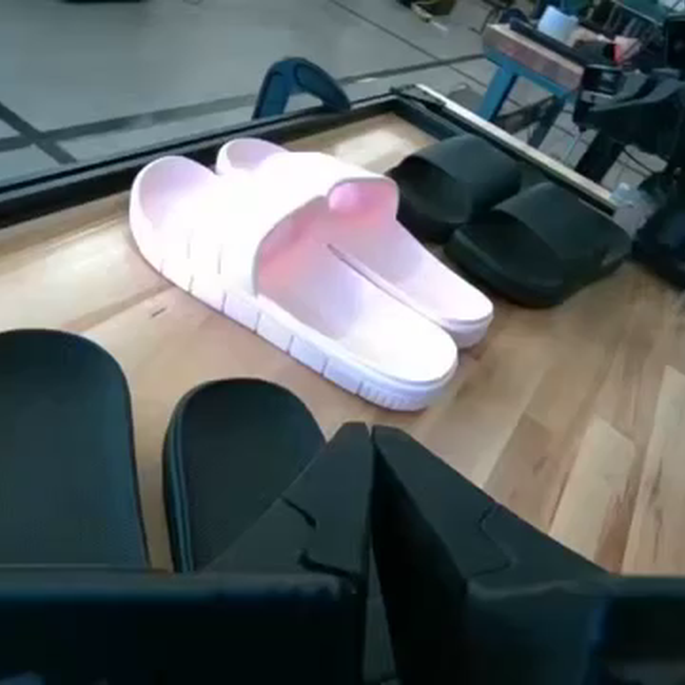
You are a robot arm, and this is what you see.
To be in line with the pink-and-white slide located at x=233, y=234, the fingertips should slide 6.4 cm to the left.
The Euclidean distance from the gripper fingertips to the black slide located at x=246, y=436 is 17.7 cm.
Distance from the claw tips to the pink slide located at x=377, y=246 is estimated at 36.4 cm.
